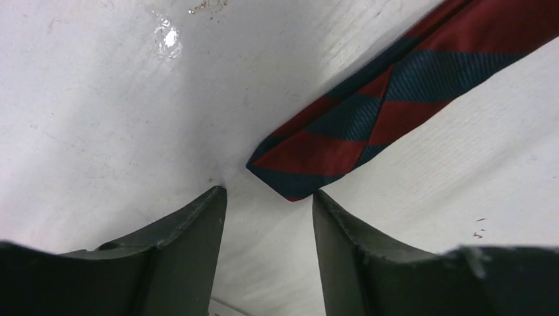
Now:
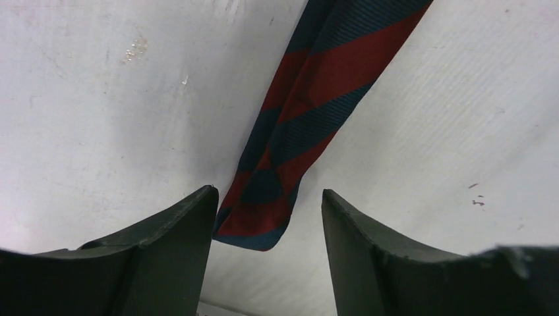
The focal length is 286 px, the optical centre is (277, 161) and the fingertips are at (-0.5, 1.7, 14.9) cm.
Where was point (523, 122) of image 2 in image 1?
[545, 171]
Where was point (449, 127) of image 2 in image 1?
[487, 163]
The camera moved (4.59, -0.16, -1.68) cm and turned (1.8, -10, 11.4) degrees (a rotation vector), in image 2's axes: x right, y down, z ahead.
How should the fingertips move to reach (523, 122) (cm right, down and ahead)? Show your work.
Match in image 1: (545, 171)
Lens distortion: small
With the camera's turn undone = (545, 171) rotated by (-1.8, 10, -11.4) degrees = (654, 113)
Parallax in x = 654 - 523 = 131 px
Pixels from centre = 654 - 277 = 377 px
Depth = (focal length * move right - pixels from centre * move ahead) / parallax = (286 * 4.59 - 377 * (-1.68)) / 131 = (1312.74 - (-633.36)) / 131 = 1946.1 / 131 = 14.9 cm
Right of the camera ≈ 13.0 cm
Down from the camera ≈ -2.1 cm
Offset = (right, down, depth) - fingertips = (13.0, -2.1, 14.9) - (-0.5, 1.7, 14.9) = (13.5, -3.8, 0.0) cm
Between the fingers? no
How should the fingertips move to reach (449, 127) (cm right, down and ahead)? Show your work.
Match in image 1: (487, 163)
Lens distortion: small
With the camera's turn undone = (487, 163) rotated by (-1.8, 10, -11.4) degrees = (572, 119)
Parallax in x = 572 - 449 = 123 px
Pixels from centre = 572 - 277 = 295 px
Depth = (focal length * move right - pixels from centre * move ahead) / parallax = (286 * 4.59 - 295 * (-1.68)) / 123 = (1312.74 - (-495.6)) / 123 = 1808.34 / 123 = 14.7 cm
Right of the camera = (x - centre x) * depth / focal length = (449 - 277) * 14.7 / 286 = 8.8 cm
Down from the camera = (y - centre y) * depth / focal length = (127 - 161) * 14.7 / 286 = -1.7 cm
Offset = (right, down, depth) - fingertips = (8.8, -1.7, 14.7) - (-0.5, 1.7, 14.9) = (9.3, -3.4, -0.2) cm
Between the fingers? no
